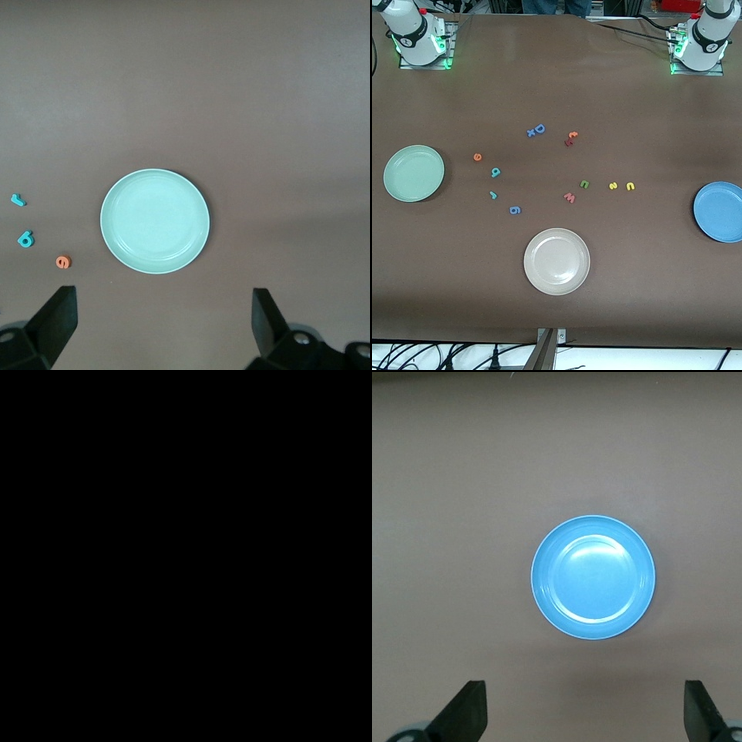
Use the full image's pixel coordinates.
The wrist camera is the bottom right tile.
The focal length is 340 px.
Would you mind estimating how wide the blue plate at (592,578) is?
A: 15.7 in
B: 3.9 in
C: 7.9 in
C

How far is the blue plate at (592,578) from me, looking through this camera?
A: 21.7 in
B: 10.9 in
A

